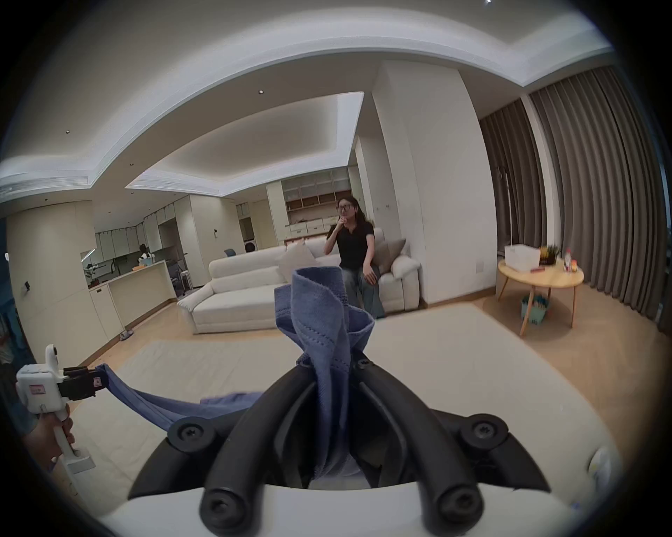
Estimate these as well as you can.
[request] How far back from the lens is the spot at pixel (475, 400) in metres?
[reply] 0.35 m.
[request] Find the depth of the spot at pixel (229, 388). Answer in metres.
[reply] 0.55 m.
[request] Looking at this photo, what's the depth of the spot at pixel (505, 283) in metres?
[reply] 1.38 m.
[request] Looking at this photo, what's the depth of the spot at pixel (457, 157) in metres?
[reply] 1.29 m.
